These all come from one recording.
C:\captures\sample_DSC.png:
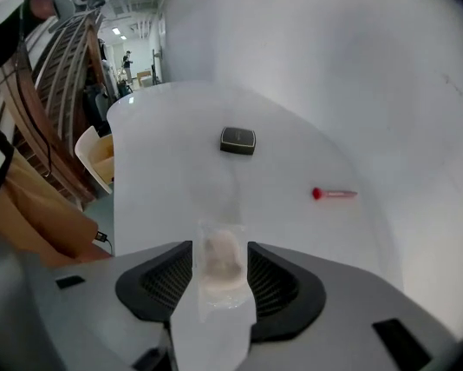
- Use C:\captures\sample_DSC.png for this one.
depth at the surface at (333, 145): 339 millimeters
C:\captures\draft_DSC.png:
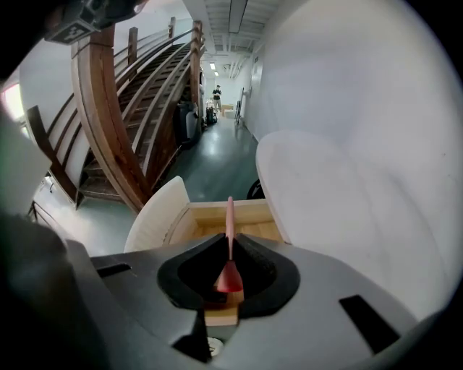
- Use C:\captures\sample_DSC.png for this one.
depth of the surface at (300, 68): 312 millimeters
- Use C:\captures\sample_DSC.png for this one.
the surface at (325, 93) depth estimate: 292 millimeters
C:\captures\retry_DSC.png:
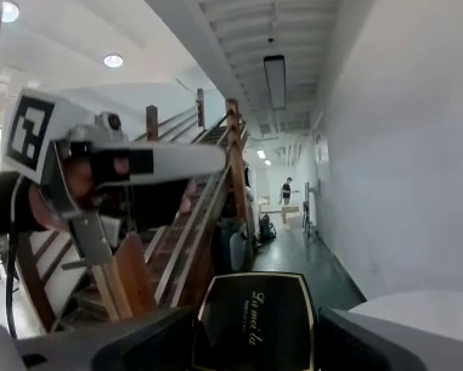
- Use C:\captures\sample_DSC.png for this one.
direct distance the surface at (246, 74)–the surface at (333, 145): 501 millimeters
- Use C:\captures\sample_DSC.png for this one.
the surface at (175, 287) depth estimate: 70 millimeters
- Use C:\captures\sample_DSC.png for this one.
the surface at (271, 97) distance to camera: 465 millimeters
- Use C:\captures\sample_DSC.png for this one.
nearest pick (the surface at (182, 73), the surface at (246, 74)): the surface at (246, 74)
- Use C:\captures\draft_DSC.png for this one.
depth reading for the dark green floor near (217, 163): 1617 millimeters
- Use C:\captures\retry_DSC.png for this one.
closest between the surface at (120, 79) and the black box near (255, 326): the black box near (255, 326)
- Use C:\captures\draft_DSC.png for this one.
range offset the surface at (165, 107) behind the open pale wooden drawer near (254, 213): 761 millimeters
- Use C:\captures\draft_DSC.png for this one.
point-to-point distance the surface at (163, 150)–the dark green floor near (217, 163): 763 millimeters
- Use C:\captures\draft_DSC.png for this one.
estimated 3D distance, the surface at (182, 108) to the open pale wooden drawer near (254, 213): 1734 millimeters
